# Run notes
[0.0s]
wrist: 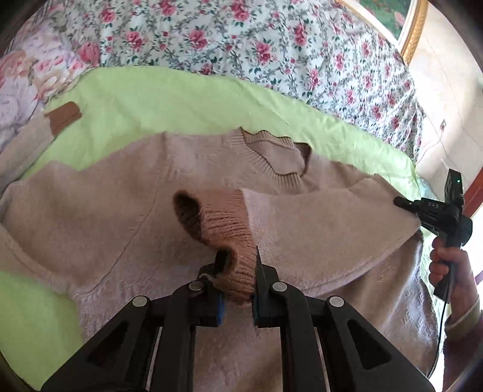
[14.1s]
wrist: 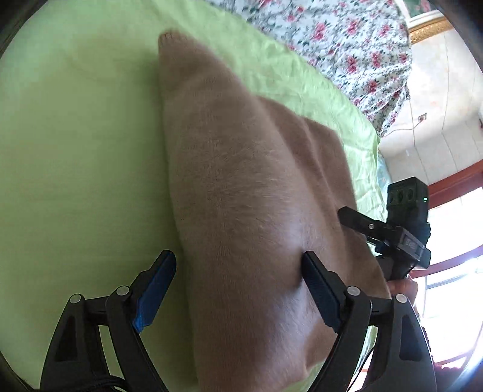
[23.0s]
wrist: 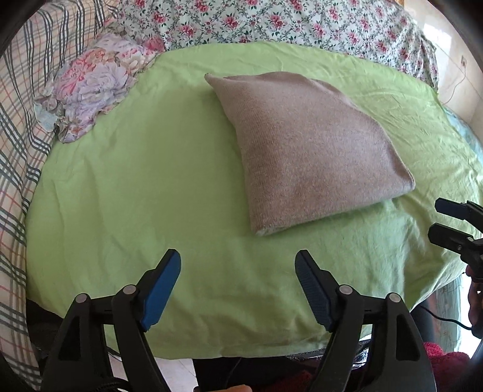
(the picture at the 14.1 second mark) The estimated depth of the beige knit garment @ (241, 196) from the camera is 103 millimetres.
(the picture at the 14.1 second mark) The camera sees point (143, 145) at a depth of 125 millimetres.
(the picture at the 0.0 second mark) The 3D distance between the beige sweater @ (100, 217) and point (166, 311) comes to 127 millimetres.
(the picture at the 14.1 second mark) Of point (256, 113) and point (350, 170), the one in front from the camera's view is point (256, 113).
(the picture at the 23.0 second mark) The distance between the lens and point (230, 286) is 151 millimetres.
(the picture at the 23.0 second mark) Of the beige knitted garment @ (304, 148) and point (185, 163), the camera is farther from point (185, 163).
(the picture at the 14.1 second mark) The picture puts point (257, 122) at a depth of 121 millimetres.
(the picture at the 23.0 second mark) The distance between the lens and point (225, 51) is 432 millimetres.
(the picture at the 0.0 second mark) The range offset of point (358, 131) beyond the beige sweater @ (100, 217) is 324 millimetres.
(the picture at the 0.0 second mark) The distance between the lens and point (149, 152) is 191 millimetres.
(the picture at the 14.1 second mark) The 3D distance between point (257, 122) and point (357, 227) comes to 147 millimetres.
